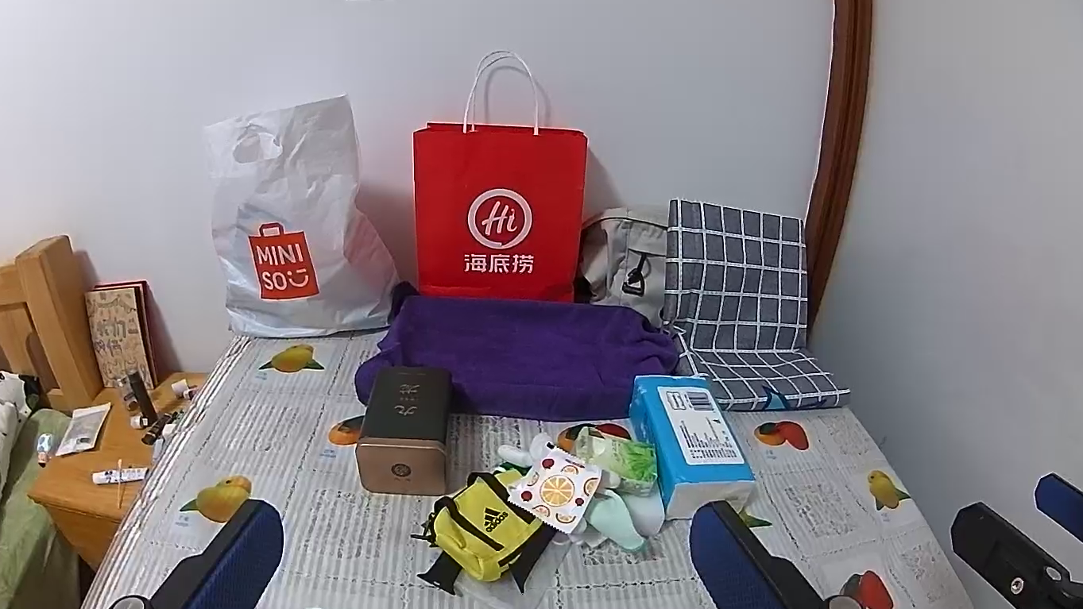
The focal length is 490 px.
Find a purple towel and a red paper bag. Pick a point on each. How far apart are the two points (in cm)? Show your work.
Purple towel: at (528, 360), depth ~ 63.0 cm
Red paper bag: at (497, 191), depth ~ 61.2 cm
Difference across the image ~ 22.4 cm
Depth difference = 63.0 - 61.2 = 1.8 cm
Distance = sqrt(difference across the image**2 + depth difference**2) = sqrt(22.4**2 + 1.8**2) = 22.5 cm
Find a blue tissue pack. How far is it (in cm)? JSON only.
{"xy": [674, 414], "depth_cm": 46.7}
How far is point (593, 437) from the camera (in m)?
0.445
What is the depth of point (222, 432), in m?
0.492
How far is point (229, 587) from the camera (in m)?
0.079
